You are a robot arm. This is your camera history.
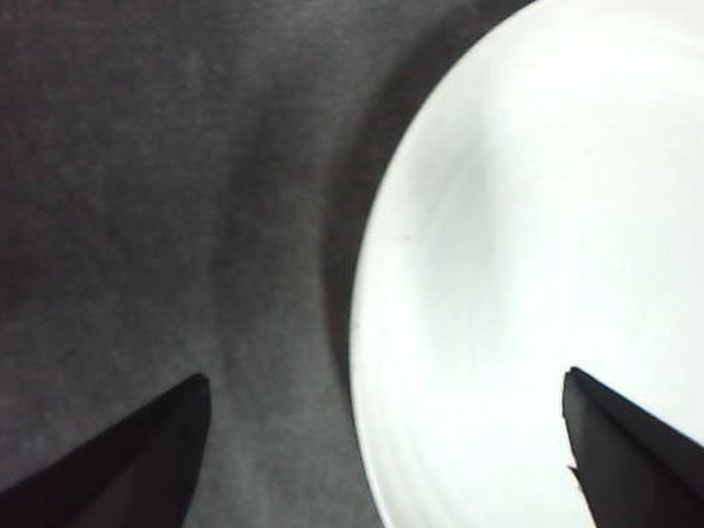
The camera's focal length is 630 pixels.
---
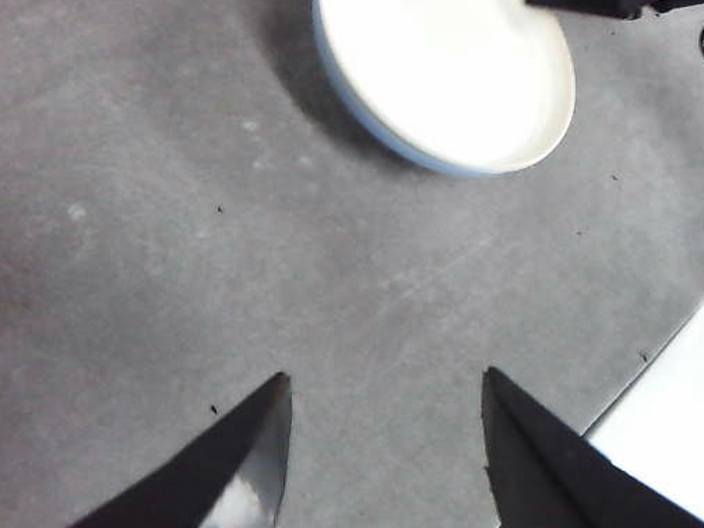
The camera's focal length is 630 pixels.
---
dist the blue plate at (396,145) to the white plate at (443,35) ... 114 mm.
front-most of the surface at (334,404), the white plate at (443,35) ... The surface at (334,404).
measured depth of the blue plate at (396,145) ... 423 mm.
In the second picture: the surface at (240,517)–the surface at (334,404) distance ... 289 mm.
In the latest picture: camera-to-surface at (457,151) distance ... 439 mm.
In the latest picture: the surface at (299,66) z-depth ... 468 mm.
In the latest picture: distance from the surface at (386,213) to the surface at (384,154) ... 48 mm.
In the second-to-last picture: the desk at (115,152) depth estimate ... 160 mm.
